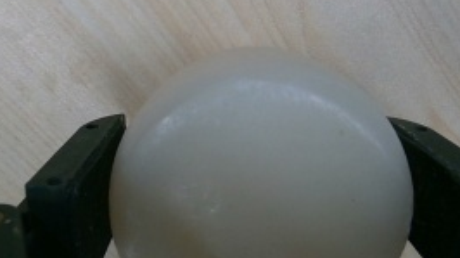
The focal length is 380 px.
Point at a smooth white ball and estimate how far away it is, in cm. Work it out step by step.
Location: (261, 179)
Edges: (111, 186), (410, 186)
Size in the image = 410 - 111 = 299 px
Physical size ≈ 6.2 cm
Depth = focal length · physical size / size in the image = 380 · 6.2 / 299 = 7.9 cm
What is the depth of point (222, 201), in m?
0.075
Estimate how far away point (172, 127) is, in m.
0.073
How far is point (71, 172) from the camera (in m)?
0.070
